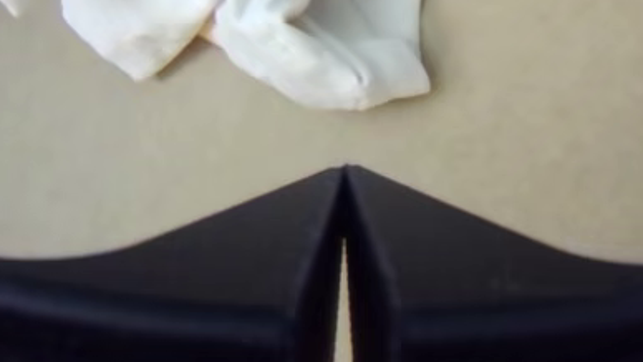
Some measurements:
Input: Between the spot at (499, 140) and the spot at (237, 133), what's closest to the camera? Answer in a sentence.
Output: The spot at (499, 140) is the nearer one.
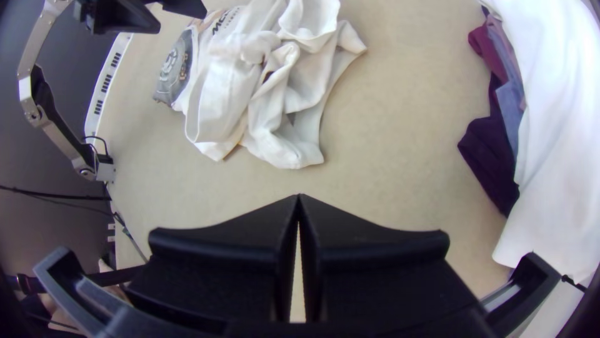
Input: Between the spot at (188, 65) and the spot at (433, 151), what's closest to the camera? Answer in a sentence.
Output: The spot at (433, 151) is the nearer one.
